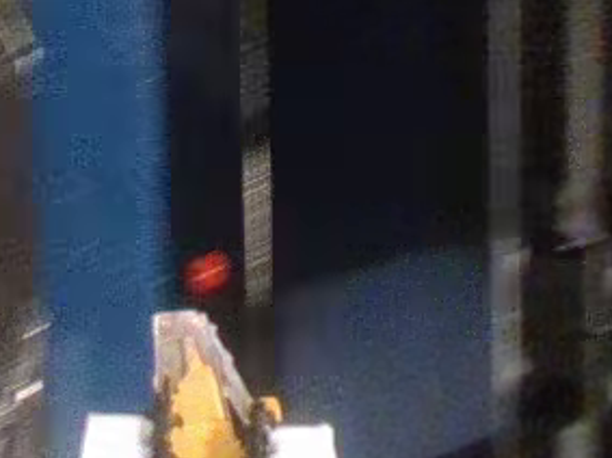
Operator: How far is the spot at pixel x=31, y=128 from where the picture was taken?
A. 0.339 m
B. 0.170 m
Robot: A
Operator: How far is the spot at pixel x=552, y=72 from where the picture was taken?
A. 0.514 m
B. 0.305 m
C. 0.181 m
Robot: B
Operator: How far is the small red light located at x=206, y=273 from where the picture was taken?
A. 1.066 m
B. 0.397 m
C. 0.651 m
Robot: B
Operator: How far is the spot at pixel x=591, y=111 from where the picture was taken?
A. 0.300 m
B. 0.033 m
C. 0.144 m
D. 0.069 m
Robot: A
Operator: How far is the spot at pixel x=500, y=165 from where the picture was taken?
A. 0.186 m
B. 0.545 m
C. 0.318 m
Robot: C
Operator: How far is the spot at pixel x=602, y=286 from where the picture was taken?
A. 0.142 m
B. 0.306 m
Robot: B
